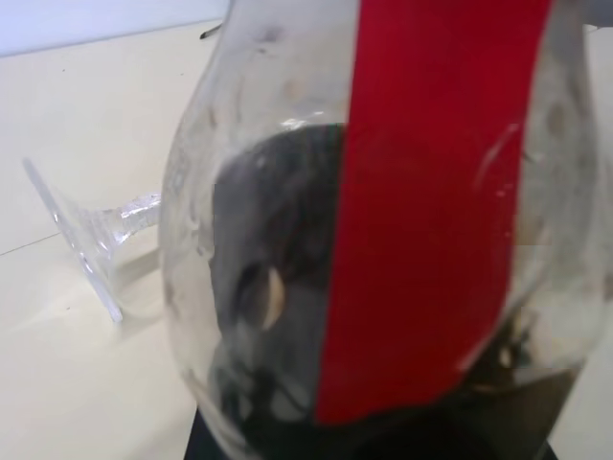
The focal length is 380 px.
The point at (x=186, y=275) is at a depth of fifteen centimetres.
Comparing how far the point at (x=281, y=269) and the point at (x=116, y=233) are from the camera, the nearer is the point at (x=281, y=269).
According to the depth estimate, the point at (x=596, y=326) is fourteen centimetres from the camera.
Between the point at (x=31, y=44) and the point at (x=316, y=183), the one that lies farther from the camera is the point at (x=31, y=44).
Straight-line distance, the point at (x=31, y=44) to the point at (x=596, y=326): fifty-eight centimetres.
